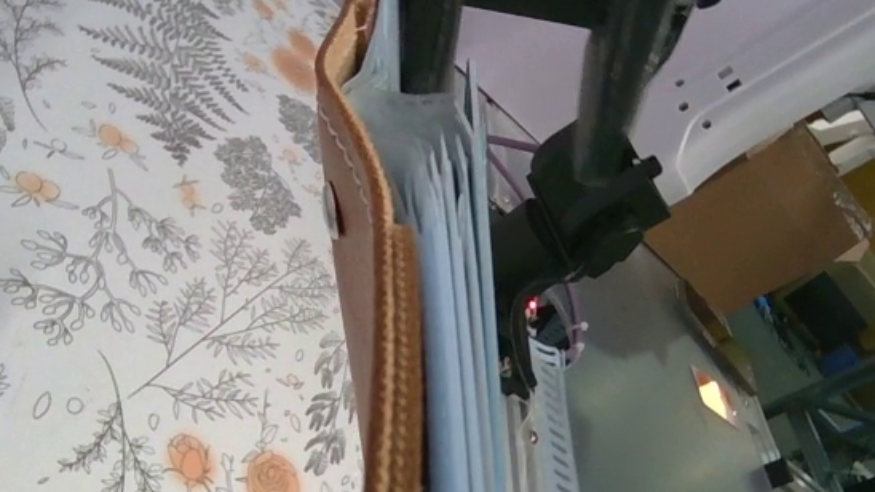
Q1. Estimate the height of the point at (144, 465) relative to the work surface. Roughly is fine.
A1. It's 0 mm up.

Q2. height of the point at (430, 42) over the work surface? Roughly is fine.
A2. It's 205 mm up.

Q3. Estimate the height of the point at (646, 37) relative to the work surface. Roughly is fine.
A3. Its height is 229 mm.

